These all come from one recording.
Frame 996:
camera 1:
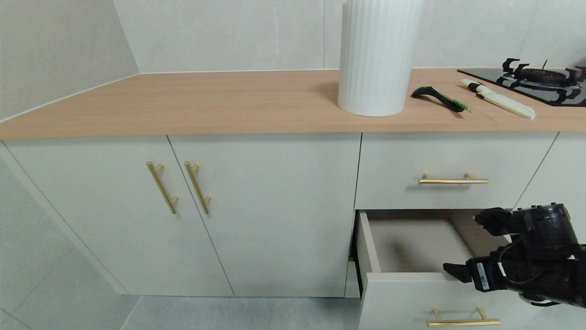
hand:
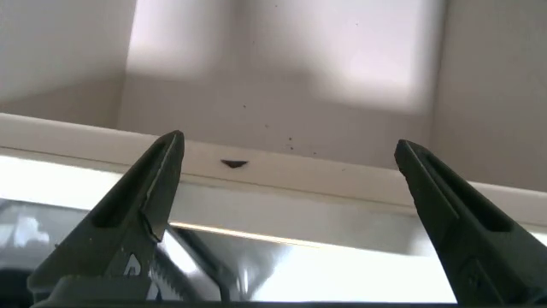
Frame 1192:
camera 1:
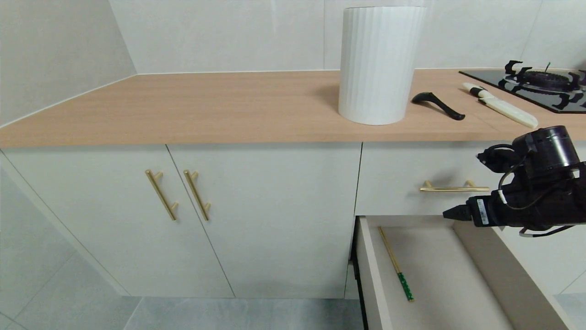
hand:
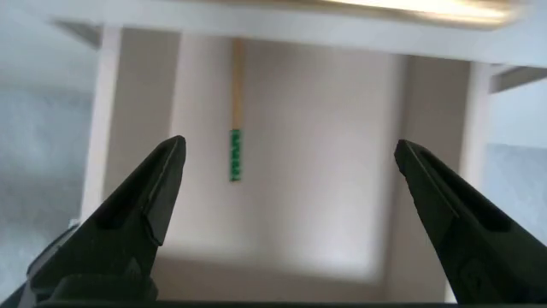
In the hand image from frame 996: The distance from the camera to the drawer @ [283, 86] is 30.0 cm.
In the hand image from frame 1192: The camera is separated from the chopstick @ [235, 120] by 38.2 cm.
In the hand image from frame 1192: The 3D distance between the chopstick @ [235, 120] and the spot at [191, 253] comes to 19.5 cm.
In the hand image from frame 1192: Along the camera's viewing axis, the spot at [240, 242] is 38.5 cm out.
